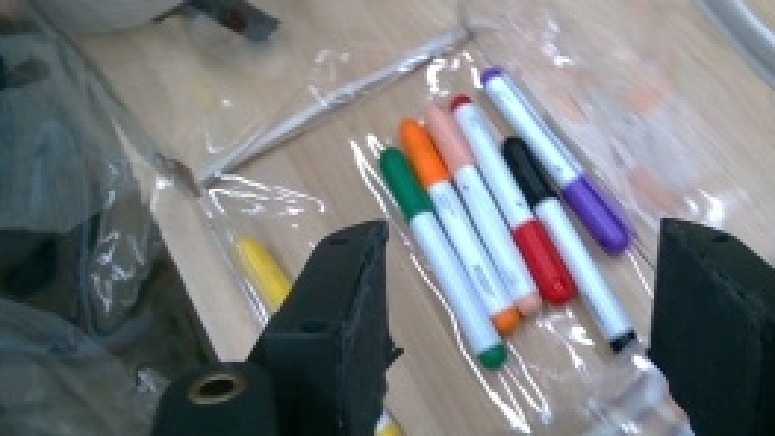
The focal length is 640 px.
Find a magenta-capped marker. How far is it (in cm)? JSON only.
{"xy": [596, 210], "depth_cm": 34.3}
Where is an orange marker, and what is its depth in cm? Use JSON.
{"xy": [414, 139], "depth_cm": 36.2}
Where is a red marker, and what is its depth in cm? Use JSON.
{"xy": [531, 237], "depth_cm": 33.8}
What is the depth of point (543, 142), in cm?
36.0
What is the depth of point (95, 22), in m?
0.22
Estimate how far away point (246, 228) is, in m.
0.36
